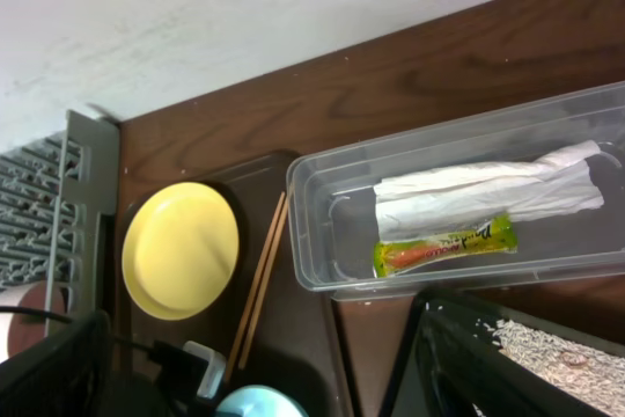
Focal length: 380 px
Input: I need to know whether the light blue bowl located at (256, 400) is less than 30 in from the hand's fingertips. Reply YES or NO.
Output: YES
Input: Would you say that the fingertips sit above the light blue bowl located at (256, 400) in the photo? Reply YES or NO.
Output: YES
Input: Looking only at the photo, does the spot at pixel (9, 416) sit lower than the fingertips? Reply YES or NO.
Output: YES
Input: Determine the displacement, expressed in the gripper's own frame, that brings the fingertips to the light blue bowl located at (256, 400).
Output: left by 0.2 in, down by 11.1 in and forward by 8.1 in
